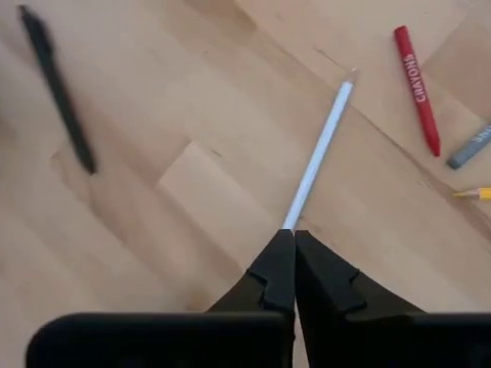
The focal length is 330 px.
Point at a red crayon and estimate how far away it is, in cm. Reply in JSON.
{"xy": [402, 36], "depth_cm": 21.6}
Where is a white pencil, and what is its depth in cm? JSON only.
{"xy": [333, 118], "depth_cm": 22.3}
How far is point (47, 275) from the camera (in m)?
0.256
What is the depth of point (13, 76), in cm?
26.5
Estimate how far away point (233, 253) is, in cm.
23.4
